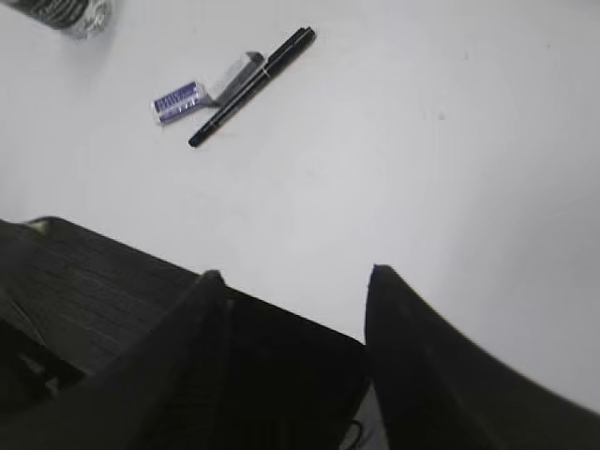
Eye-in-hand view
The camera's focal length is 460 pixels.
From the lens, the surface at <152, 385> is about 2.7 in away.
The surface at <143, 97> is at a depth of 16.1 in.
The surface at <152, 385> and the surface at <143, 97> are 14.9 in apart.
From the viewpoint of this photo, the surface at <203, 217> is 15.5 in away.
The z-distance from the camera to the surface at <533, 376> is 12.7 in.
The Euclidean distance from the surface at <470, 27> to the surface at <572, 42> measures 2.6 in.
